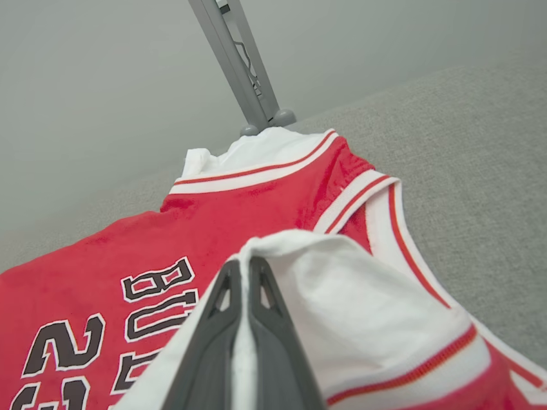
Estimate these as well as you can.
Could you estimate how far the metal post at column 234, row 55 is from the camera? Approx. 569 mm
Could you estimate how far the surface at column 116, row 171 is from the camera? Approx. 705 mm
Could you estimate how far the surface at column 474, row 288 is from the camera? Approx. 156 mm
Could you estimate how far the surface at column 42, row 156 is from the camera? Approx. 676 mm
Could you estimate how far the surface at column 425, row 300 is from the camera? Approx. 133 mm
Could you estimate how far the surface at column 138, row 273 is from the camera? Approx. 238 mm
